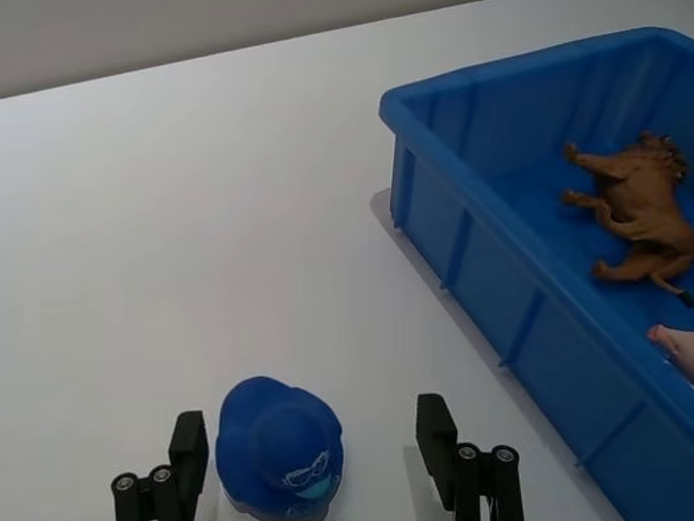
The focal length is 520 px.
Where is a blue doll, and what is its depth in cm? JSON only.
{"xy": [280, 450], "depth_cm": 15.4}
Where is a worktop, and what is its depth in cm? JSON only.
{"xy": [69, 266], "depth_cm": 27.0}
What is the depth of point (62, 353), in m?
0.23
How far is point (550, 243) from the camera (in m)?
0.26
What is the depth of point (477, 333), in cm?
23.5
